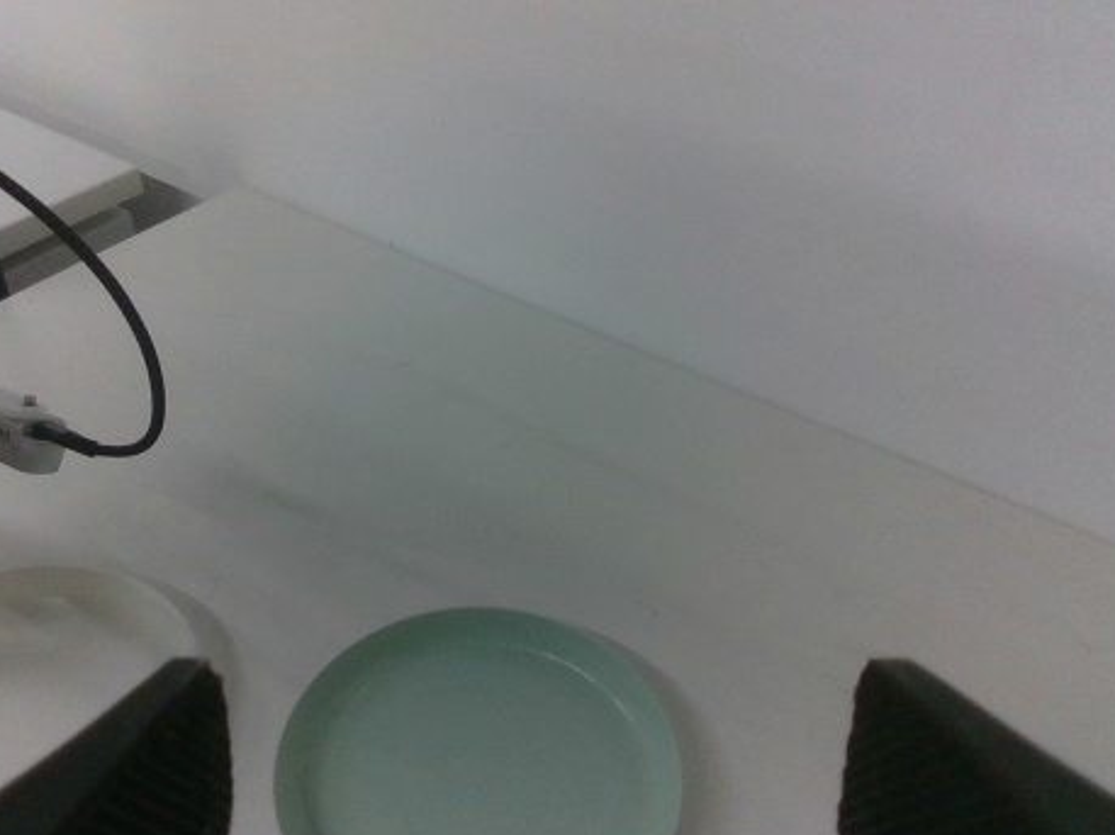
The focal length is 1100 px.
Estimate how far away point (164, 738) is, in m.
0.095
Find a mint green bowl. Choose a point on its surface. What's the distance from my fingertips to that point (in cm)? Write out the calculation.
Where the fingertips would meet: at (548, 729), depth ~ 11.9 cm
Mint green bowl: at (478, 758), depth ~ 52.5 cm
Forward = object depth - fingertip depth = 52.5 - 11.9 = 40.6 cm
Right of the fingertips ~ -1.1 cm
Down from the fingertips ~ 12.2 cm
Total distance = sqrt(forward**2 + right**2 + down**2) = sqrt(40.6**2 + (-1.1)**2 + 12.2**2) = 42.4 cm
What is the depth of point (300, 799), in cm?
49.9
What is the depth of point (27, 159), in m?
1.031
